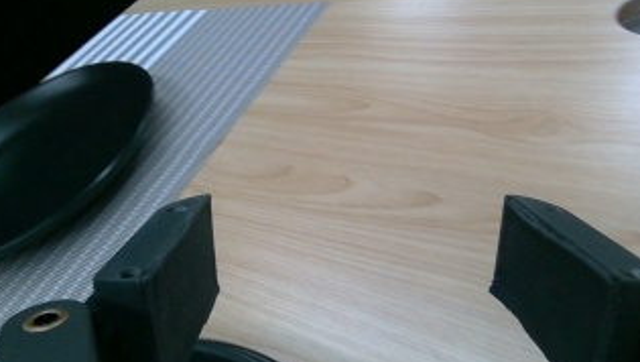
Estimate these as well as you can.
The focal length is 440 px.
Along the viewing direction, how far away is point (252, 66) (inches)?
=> 14.3 inches.
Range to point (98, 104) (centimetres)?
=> I'd estimate 38.1 centimetres.
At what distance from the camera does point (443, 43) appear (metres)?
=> That's 0.302 metres.
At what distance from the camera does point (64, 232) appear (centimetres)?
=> Point (64, 232) sits about 29.6 centimetres away.
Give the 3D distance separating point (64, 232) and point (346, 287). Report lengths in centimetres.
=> 20.8 centimetres
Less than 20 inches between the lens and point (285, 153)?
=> Yes.
